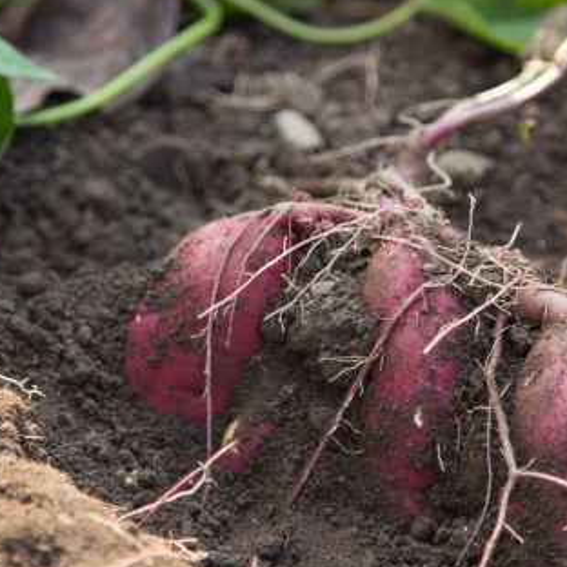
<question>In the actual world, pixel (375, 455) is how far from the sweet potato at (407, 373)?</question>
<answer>That's roughly 39mm.</answer>
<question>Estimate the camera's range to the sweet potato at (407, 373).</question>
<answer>It's 687mm away.</answer>
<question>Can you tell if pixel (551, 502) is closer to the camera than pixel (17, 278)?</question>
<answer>yes</answer>
